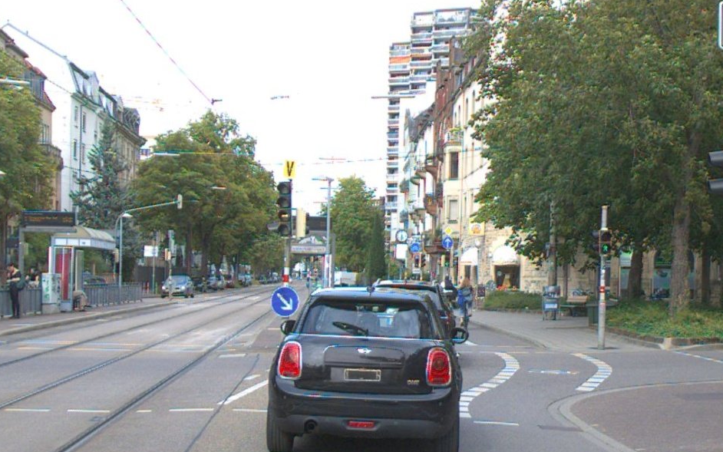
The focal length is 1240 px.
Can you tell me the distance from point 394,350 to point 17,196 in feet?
211

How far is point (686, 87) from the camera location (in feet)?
111

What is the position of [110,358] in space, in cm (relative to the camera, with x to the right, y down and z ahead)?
(-455, 230, 2267)

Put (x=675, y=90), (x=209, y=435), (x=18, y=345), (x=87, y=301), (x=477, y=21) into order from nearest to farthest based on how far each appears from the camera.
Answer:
(x=209, y=435) → (x=18, y=345) → (x=675, y=90) → (x=477, y=21) → (x=87, y=301)

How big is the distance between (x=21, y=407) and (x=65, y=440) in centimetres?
294

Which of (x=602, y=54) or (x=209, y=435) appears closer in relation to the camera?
(x=209, y=435)

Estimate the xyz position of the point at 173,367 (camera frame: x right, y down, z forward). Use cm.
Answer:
(-311, 224, 2073)

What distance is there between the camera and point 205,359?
22.7 meters

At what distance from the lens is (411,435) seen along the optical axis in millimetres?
10084

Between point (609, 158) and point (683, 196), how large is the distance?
2769 millimetres

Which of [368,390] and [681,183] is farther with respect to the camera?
[681,183]

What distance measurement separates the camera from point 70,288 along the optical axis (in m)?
44.5

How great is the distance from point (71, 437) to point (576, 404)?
24.8ft

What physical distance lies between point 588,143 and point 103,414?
2315 cm

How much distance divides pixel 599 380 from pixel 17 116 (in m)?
56.7

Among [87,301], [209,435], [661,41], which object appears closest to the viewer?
[209,435]

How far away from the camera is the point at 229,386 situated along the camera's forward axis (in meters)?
16.8

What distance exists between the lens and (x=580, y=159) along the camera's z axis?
34.4 m

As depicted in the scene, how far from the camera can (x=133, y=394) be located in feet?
52.7

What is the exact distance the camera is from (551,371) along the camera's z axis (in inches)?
848

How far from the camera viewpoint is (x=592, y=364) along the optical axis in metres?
23.3

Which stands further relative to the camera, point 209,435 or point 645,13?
point 645,13

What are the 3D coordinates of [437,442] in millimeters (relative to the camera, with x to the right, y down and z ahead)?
(647, 1745, 10420)
